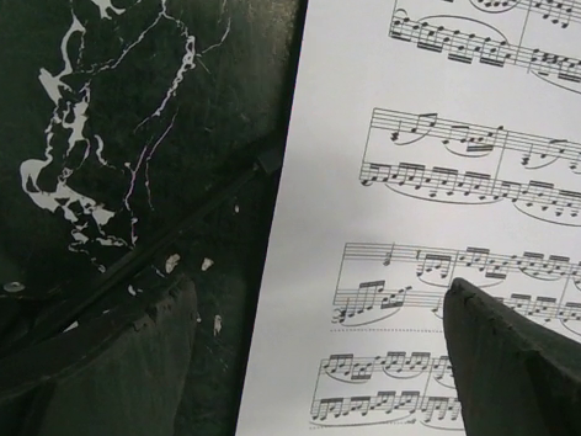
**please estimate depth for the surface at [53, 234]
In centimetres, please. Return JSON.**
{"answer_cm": 18.0}

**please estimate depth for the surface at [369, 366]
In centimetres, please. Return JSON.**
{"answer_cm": 20.6}

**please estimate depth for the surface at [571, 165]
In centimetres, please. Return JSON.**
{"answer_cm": 19.0}

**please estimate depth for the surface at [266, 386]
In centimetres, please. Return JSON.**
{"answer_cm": 20.4}

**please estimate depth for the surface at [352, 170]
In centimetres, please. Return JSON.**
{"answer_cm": 18.3}

